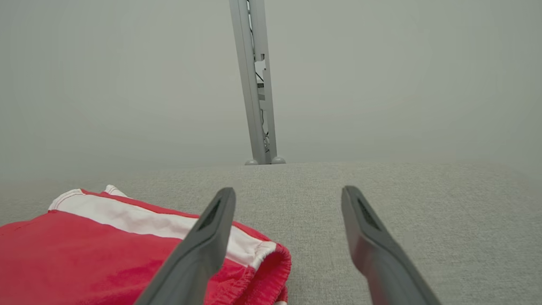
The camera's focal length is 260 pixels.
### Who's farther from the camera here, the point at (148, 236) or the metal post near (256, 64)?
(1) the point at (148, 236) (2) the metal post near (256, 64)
2

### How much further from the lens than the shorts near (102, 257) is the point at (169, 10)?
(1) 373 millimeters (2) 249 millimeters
1

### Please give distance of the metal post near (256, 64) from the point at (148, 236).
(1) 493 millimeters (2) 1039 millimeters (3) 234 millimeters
1

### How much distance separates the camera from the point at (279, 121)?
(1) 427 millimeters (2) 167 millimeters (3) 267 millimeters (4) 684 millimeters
4

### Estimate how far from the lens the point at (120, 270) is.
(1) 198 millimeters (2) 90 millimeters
1

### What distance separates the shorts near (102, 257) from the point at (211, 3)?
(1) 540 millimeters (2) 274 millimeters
1

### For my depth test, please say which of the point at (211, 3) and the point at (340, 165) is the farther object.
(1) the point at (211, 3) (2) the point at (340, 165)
1

